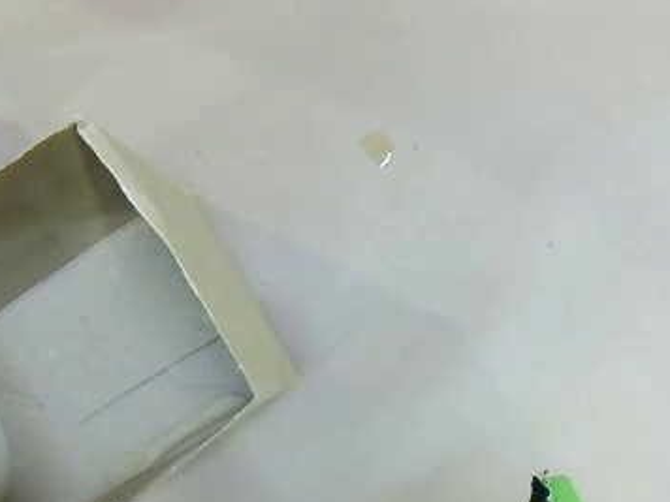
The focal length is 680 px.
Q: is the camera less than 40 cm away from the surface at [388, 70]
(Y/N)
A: Y
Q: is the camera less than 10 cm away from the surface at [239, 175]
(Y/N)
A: N
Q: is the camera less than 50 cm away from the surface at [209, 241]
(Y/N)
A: Y
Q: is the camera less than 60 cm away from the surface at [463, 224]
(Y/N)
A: Y
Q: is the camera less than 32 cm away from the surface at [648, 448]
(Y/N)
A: Y
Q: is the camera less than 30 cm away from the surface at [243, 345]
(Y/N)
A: Y
